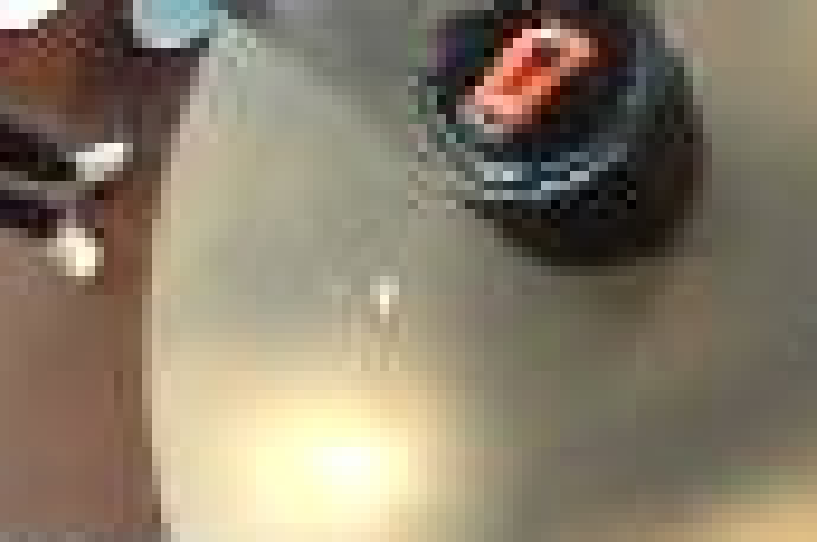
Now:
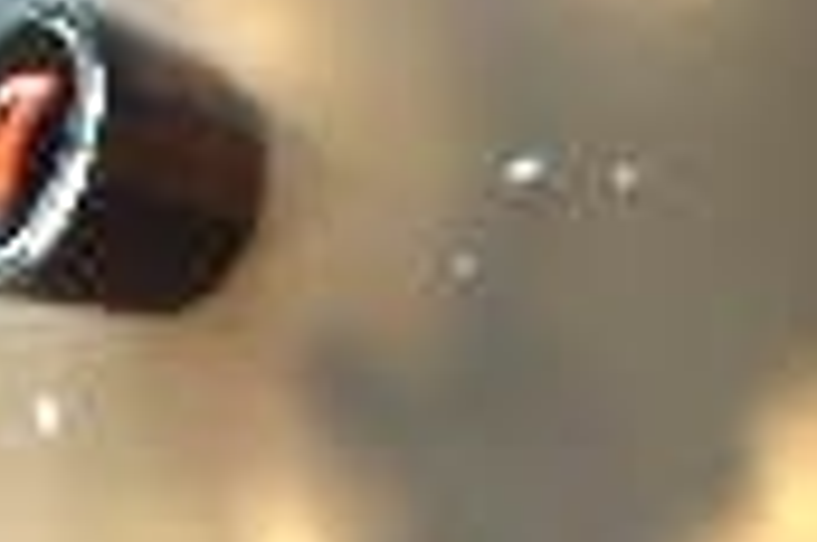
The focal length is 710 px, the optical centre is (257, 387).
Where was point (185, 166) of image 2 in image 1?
[660, 166]
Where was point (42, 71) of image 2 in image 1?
[573, 29]
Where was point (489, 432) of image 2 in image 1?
[796, 477]
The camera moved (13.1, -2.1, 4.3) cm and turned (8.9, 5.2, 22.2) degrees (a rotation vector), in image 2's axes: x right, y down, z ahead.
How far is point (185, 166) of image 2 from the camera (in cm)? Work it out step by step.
In image 1: (660, 166)
Lens distortion: too large to triangulate
Depth by eye ~ 25.1 cm
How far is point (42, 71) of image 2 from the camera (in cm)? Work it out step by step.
In image 1: (573, 29)
Lens distortion: too large to triangulate
Depth by eye ~ 25.2 cm
